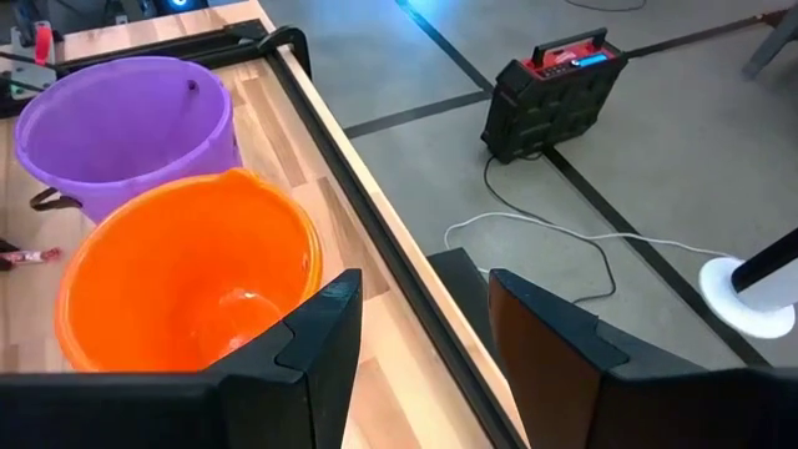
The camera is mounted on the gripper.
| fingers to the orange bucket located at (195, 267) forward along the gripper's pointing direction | 0.219 m |
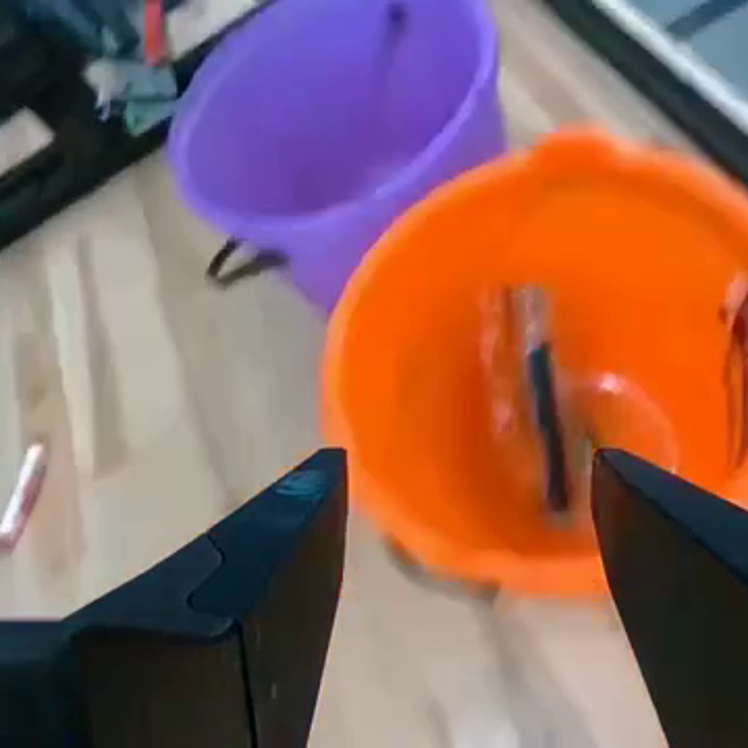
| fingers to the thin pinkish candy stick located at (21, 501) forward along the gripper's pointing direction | 0.296 m |
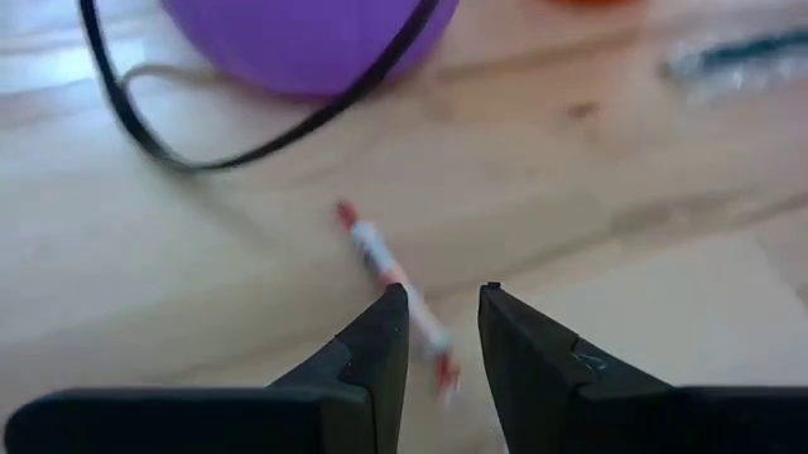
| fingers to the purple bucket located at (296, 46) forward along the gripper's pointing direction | 0.088 m |
